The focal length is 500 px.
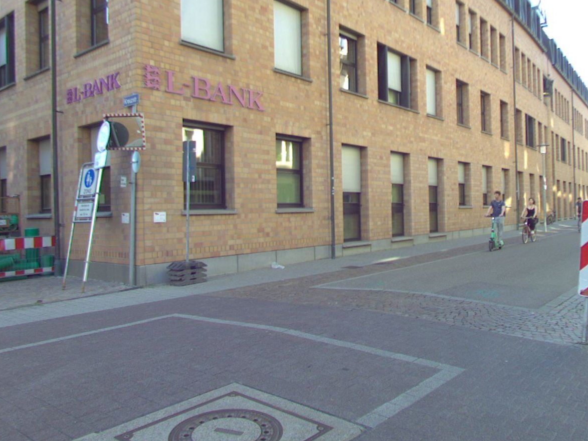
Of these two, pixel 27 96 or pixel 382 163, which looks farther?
pixel 382 163

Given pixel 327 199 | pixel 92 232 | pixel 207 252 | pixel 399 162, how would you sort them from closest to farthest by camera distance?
pixel 92 232, pixel 207 252, pixel 327 199, pixel 399 162

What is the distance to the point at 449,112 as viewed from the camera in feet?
71.3

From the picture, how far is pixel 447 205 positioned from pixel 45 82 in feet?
51.6

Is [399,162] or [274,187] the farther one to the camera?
[399,162]

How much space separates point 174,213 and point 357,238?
7.78 metres

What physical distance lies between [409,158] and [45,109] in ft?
40.8

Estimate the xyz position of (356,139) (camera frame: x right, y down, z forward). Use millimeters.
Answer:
(2087, -2593, 16298)

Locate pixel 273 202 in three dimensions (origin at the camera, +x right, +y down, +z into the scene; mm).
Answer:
(-530, -471, 13369)

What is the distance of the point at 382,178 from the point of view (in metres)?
17.5

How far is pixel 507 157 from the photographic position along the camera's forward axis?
27677 millimetres

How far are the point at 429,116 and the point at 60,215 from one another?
559 inches

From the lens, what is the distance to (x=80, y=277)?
479 inches

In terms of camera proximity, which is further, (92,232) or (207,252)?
(207,252)

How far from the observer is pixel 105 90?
1100 centimetres

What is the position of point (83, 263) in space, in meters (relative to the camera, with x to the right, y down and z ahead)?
(-4.85, 0.96, 11.88)

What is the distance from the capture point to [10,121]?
14878 mm

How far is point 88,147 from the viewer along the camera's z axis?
485 inches

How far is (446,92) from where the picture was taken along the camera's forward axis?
21.5 m

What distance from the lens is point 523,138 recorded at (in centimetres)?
3031

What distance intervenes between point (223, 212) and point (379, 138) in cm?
747

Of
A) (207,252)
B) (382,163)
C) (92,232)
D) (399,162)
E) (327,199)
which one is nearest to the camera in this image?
(92,232)

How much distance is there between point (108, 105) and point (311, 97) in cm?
584
